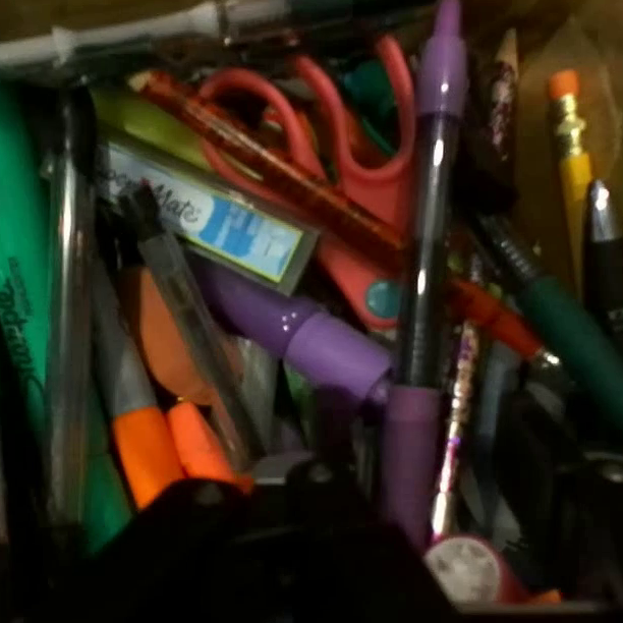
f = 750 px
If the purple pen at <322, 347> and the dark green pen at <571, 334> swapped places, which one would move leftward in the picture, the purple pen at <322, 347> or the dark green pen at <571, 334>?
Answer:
the dark green pen
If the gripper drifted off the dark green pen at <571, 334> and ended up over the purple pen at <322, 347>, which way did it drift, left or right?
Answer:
left
